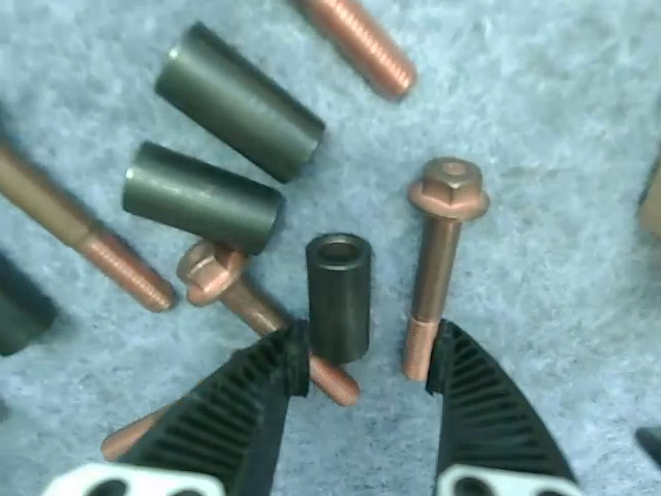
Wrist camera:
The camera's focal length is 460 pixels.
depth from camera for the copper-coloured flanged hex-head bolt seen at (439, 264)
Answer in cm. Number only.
12.6

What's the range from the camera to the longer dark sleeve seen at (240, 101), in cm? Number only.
9.7

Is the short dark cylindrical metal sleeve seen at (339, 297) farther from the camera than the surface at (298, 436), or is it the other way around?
surface at (298, 436)

